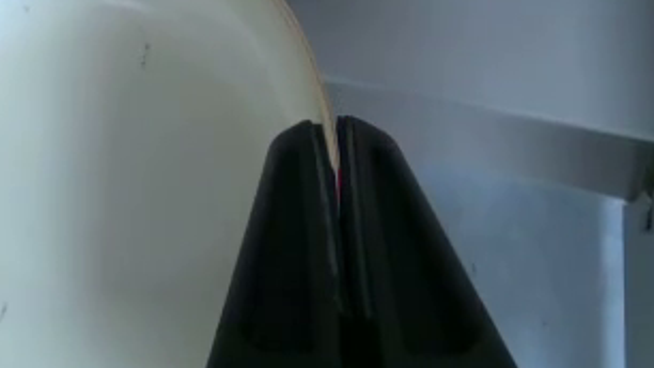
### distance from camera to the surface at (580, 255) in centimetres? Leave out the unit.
87.4

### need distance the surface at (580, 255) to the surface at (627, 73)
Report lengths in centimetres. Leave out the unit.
41.0

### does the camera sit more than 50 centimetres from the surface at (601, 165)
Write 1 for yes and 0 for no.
1

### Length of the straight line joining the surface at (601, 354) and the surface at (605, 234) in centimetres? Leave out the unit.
14.5

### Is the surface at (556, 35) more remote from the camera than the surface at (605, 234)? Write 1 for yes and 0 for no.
0

